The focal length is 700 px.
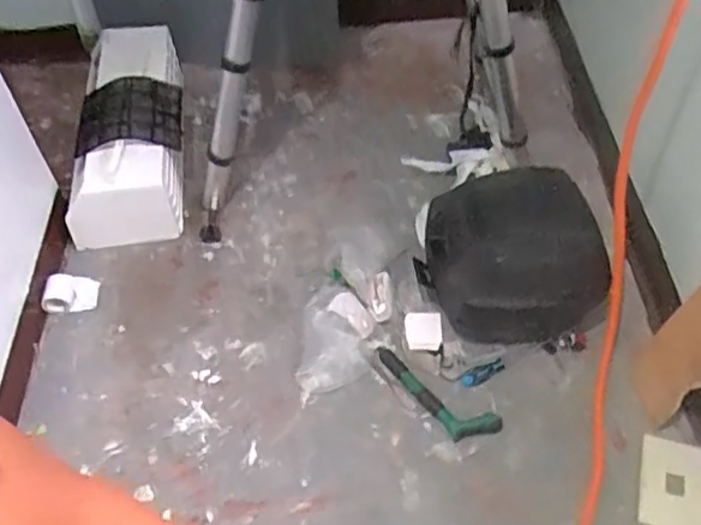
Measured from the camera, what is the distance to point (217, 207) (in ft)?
6.346

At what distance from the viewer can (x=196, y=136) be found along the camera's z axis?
220.6 centimetres

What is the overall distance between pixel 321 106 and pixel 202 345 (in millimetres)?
817

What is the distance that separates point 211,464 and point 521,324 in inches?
30.28

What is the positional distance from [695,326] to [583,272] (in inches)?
11.20

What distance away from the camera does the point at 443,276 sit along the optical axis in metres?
1.744

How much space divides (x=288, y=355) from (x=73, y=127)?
1.071 meters

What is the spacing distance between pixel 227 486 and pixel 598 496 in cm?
77.1

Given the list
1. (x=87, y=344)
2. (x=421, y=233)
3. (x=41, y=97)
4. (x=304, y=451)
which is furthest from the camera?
(x=41, y=97)

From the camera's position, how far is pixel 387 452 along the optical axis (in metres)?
1.530

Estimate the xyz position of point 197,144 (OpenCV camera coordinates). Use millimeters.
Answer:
(-480, -371, 2203)

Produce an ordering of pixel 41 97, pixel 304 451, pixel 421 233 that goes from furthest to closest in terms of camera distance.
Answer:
pixel 41 97
pixel 421 233
pixel 304 451

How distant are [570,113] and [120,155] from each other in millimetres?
1474

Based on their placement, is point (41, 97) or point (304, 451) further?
point (41, 97)

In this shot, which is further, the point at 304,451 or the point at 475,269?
the point at 475,269

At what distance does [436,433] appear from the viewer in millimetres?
1566

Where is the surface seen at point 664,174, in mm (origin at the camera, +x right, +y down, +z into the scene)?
(766, -215, 1716)

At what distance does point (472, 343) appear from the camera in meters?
1.657

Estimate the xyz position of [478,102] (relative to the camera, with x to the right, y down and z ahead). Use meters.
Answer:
(0.390, -0.488, 2.143)

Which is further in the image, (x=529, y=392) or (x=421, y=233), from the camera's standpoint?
(x=421, y=233)

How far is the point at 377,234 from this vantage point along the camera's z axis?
184.4 cm

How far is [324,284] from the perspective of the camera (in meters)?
1.754

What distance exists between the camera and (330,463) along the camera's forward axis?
1.505 meters
